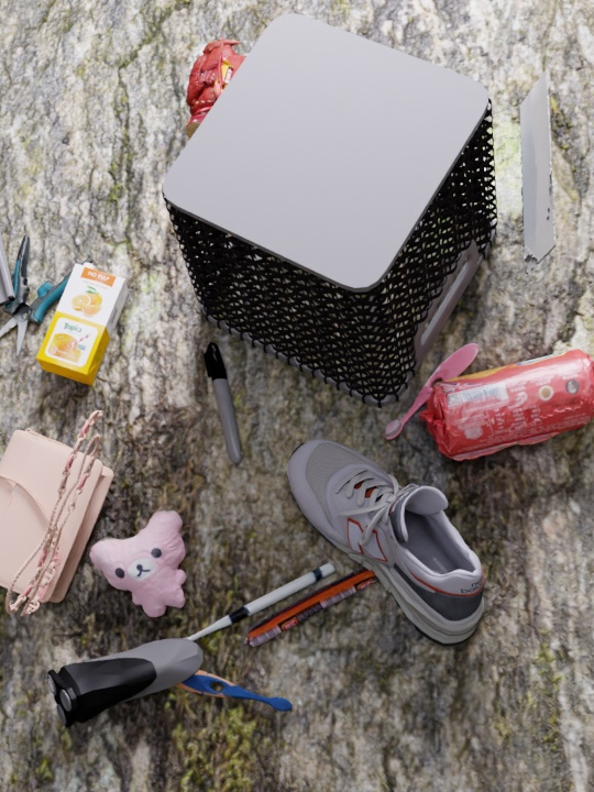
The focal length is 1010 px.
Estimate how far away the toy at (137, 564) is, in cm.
99.8
